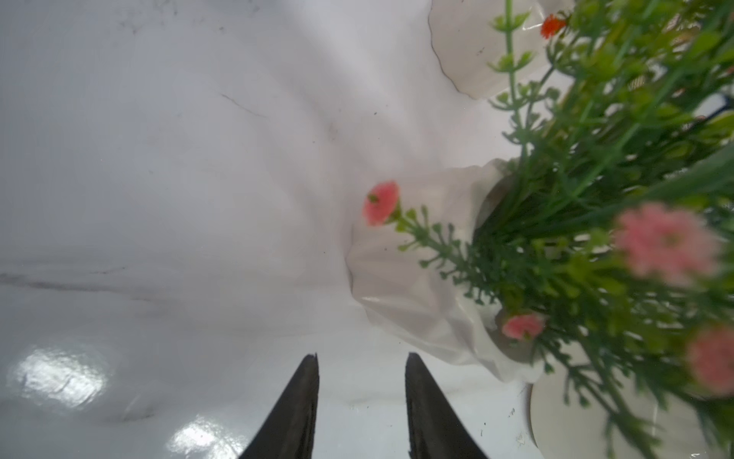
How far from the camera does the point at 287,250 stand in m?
0.14

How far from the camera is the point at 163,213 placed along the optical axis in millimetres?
112

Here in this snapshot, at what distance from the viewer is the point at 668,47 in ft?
0.20

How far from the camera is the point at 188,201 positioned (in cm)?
11.7

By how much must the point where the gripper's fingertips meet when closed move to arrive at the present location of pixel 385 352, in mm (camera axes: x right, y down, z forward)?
(14, 23, 63)

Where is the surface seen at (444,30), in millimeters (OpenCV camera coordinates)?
(59, -133, 188)

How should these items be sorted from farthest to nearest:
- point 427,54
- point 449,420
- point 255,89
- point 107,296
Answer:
point 427,54, point 255,89, point 107,296, point 449,420

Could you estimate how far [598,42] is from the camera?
0.07m

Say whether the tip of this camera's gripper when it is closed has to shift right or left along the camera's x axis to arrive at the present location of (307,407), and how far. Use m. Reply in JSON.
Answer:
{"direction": "left", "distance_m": 0.017}

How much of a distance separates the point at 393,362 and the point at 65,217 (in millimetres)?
168

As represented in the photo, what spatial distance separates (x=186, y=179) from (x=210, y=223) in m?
0.02

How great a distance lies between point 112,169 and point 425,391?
141 mm

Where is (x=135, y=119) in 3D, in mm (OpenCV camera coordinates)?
(-97, -42, 110)

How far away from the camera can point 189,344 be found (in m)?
0.11

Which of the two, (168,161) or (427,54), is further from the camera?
(427,54)

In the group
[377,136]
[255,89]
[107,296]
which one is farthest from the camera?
[377,136]

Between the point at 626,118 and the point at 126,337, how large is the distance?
0.588 feet

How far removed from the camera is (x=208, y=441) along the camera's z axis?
113mm

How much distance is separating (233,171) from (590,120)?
0.451 feet

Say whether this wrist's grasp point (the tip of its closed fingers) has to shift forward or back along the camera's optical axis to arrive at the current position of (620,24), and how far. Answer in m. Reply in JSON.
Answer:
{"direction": "back", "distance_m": 0.031}

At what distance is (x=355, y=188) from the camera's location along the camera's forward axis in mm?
158

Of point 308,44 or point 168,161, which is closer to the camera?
point 168,161

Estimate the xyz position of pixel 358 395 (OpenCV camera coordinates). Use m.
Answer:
(-0.003, 0.092, 0.148)

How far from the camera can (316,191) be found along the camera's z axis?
0.479 feet

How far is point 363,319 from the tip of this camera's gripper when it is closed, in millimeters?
58

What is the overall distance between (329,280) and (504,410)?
7.23 inches
